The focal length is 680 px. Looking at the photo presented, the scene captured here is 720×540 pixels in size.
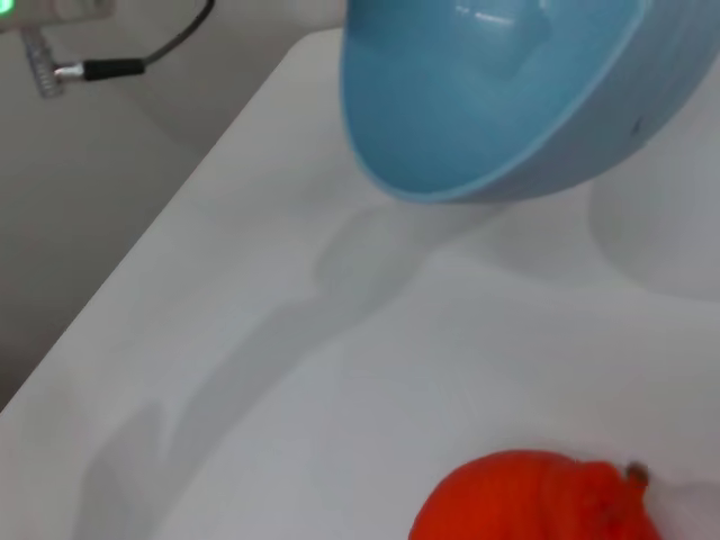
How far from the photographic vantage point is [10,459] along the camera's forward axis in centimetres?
59.9

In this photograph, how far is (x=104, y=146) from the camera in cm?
111.3

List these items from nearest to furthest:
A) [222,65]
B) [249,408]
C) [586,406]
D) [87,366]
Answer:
[586,406]
[249,408]
[87,366]
[222,65]

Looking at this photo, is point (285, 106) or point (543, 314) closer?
point (543, 314)

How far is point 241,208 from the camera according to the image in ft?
1.96

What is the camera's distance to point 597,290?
0.33 metres

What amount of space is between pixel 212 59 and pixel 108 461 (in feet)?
1.86

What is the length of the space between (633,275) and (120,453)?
380mm

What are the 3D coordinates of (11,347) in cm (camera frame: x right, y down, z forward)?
(-65.3, 13.9, 126.3)

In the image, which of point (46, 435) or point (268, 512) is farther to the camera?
point (46, 435)

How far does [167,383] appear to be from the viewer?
1.698ft

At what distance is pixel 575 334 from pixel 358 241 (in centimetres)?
18.1

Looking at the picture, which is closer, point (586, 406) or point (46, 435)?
point (586, 406)

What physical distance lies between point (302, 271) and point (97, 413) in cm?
21.8

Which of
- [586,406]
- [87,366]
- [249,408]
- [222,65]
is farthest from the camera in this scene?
[222,65]

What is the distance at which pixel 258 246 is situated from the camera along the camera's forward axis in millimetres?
544

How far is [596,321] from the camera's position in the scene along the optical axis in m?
0.33

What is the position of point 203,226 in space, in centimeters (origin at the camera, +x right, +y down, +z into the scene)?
(-15.0, -4.1, 62.4)

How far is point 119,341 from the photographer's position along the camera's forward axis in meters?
0.60

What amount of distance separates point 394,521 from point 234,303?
0.24 m

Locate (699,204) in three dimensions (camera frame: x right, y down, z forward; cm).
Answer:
(15.7, -3.2, 32.6)

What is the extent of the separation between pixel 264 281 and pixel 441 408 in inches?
8.09

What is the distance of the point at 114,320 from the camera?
2.061 ft
